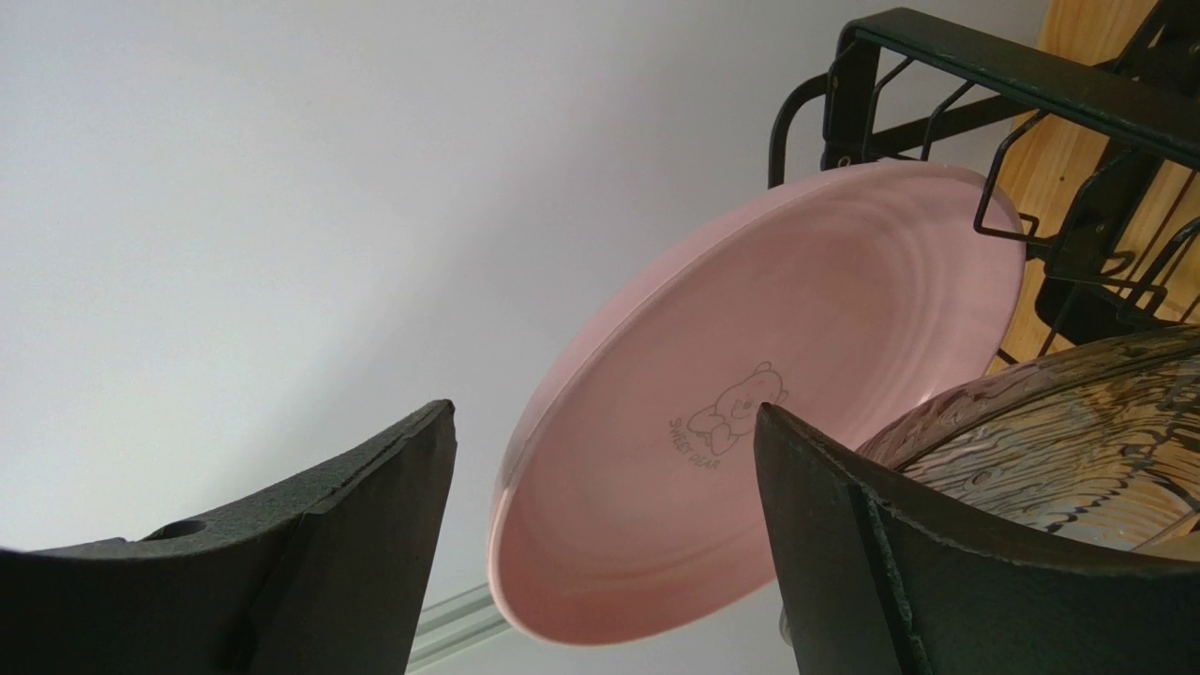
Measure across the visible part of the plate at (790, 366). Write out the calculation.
True size ~ 17.8 cm
Edges: (509, 621), (964, 170)
Apparent size = sqrt((964 - 509)**2 + (621 - 170)**2) = 641 px
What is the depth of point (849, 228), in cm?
16.8
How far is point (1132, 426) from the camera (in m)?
0.118
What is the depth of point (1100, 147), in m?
0.366
